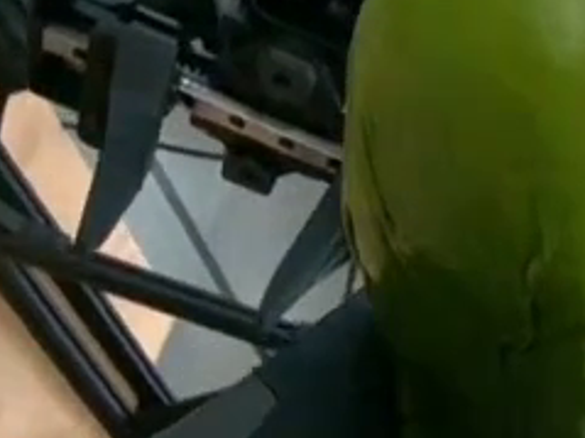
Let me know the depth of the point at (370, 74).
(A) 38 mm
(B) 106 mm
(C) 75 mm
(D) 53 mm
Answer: (C) 75 mm
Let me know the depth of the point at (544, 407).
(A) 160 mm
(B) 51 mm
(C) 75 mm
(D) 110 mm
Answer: (C) 75 mm
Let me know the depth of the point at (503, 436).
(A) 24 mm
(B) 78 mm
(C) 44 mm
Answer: (B) 78 mm
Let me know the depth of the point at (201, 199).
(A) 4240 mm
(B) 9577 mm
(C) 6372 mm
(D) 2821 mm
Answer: (D) 2821 mm
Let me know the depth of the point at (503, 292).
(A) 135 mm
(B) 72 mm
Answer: (B) 72 mm
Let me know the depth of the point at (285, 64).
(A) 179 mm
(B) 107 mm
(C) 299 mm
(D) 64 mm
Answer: (C) 299 mm
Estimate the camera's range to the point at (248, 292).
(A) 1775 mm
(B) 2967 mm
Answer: (B) 2967 mm
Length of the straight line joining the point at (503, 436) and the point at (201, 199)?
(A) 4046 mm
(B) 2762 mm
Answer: (B) 2762 mm
